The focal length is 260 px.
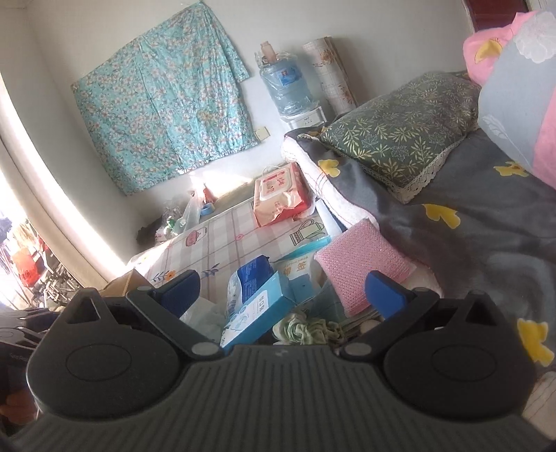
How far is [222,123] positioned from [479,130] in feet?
5.65

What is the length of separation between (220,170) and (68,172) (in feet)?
3.96

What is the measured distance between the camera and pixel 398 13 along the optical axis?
1.50 meters

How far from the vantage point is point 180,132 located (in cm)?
179.7

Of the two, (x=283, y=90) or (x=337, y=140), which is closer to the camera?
(x=337, y=140)

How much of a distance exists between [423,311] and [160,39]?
6.806 ft

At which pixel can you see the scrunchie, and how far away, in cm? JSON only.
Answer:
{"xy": [305, 328], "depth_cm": 23.9}

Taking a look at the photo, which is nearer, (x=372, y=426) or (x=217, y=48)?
(x=372, y=426)

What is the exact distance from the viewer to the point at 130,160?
69.67 inches

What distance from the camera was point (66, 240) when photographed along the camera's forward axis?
4.603ft

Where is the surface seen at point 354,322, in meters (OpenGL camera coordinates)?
(0.083, -0.125, -0.269)

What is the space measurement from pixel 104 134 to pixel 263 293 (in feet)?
6.69

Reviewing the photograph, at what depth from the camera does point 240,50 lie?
5.181 feet

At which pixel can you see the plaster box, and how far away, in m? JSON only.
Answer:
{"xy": [260, 307], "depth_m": 0.286}

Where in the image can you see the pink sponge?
[361, 269]

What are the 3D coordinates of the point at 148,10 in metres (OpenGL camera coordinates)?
(-0.976, 1.470, -1.274)

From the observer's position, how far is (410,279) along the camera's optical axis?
0.843 feet

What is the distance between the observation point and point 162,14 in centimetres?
131.8

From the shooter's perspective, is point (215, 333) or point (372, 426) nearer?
point (372, 426)

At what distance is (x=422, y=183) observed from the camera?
0.39 meters
